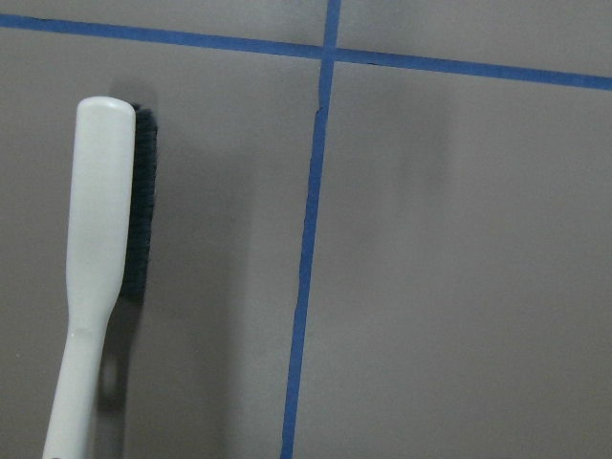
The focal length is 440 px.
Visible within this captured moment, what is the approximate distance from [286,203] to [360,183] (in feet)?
0.21

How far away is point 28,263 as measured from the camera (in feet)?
1.18

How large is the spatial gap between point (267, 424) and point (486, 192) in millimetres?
265

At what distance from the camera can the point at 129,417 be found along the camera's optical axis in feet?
1.21

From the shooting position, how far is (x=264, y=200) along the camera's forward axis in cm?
36.0

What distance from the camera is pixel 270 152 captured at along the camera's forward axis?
0.36 m

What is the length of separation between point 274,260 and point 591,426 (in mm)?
305

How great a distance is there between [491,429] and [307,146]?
28.4 centimetres

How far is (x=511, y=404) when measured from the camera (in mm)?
373

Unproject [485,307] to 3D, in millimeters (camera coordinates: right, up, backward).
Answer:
(149, -66, -367)

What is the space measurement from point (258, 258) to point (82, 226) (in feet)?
0.43

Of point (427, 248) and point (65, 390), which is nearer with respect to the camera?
point (65, 390)

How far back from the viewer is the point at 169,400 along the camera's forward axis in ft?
1.21

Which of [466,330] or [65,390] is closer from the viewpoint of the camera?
[65,390]

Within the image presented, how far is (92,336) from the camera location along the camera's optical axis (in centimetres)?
31.9

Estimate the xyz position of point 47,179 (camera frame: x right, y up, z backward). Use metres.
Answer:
(-0.210, 0.039, -0.357)

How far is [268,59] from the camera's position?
0.35m

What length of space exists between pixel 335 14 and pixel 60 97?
0.23m

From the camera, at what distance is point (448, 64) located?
35.3 cm

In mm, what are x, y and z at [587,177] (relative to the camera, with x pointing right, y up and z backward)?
(231, 41, -361)
